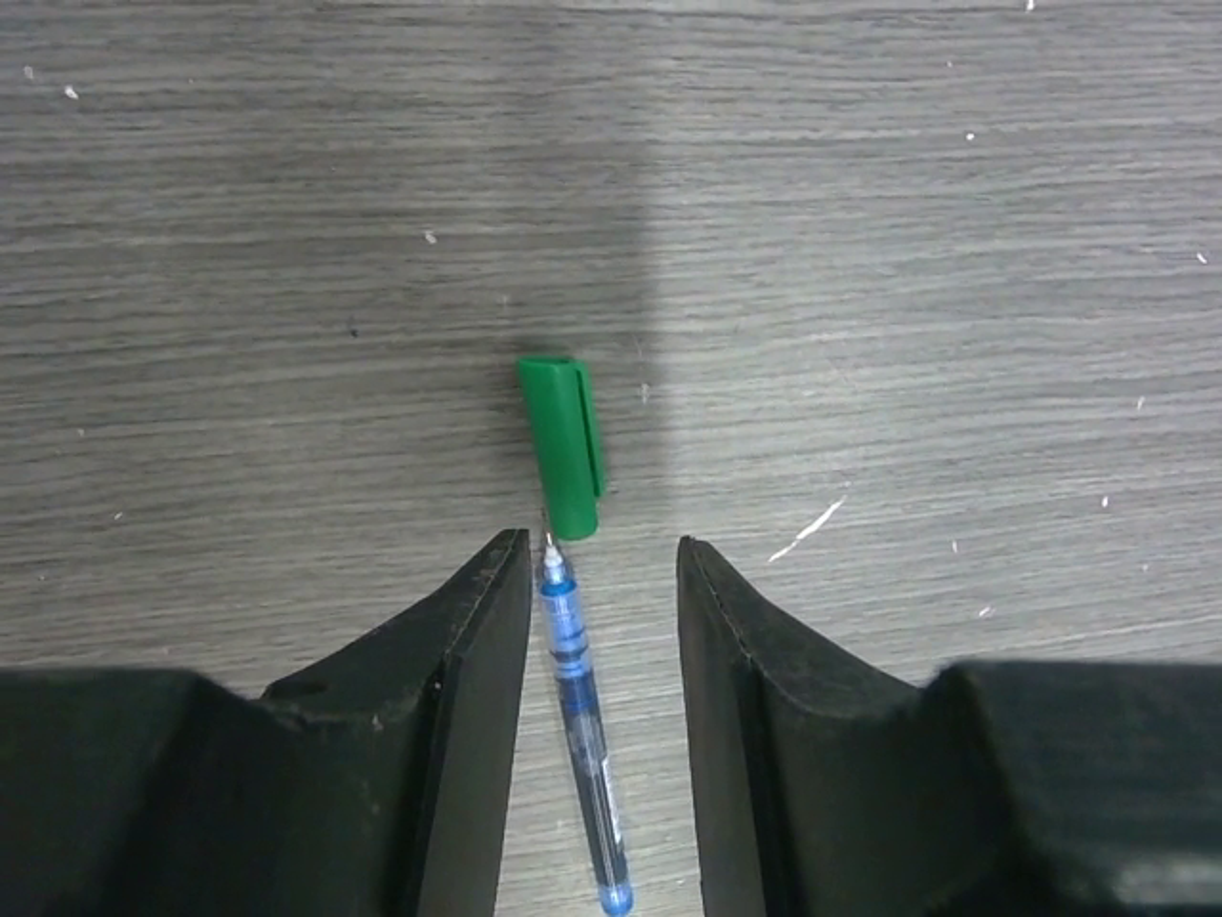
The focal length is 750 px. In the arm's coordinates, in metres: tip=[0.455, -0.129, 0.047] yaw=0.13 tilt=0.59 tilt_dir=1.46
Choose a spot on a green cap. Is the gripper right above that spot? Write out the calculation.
Green cap: pixel (558, 390)
Going straight down, the gripper lands at: (588, 515)
Error right in the picture ≈ -0.007 m
Error up in the picture ≈ 0.029 m
Picture right, in the arm's axes = (cos(yaw), sin(yaw)) = (cos(0.13), sin(0.13)) = (0.992, 0.130)
Picture up, in the arm's axes = (-sin(yaw), cos(yaw)) = (-0.130, 0.992)
Move = error right × picture right + error up × picture up = -0.007 × (0.992, 0.130) + 0.029 × (-0.130, 0.992) = (-0.011, 0.028) m
New position = tip + move = (0.455, -0.129) + (-0.011, 0.028) = (0.444, -0.101) m
Distance to move = √((-0.011)² + 0.028²) = 0.030 m
Lined up (within 0.02 m)? 0.030 ≥ 0.02, so no
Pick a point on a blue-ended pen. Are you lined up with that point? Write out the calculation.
Blue-ended pen: pixel (562, 600)
Going straight down, the gripper lands at: (588, 515)
Error right in the picture ≈ -0.006 m
Error up in the picture ≈ -0.020 m
Picture right, in the arm's axes = (cos(yaw), sin(yaw)) = (cos(0.13), sin(0.13)) = (0.992, 0.130)
Picture up, in the arm's axes = (-sin(yaw), cos(yaw)) = (-0.130, 0.992)
Move = error right × picture right + error up × picture up = -0.006 × (0.992, 0.130) + (-0.020) × (-0.130, 0.992) = (-0.003, -0.021) m
New position = tip + move = (0.455, -0.129) + (-0.003, -0.021) = (0.452, -0.150) m
Distance to move = √((-0.003)² + (-0.021)²) = 0.021 m
Lined up (within 0.02 m)? 0.021 ≥ 0.02, so no
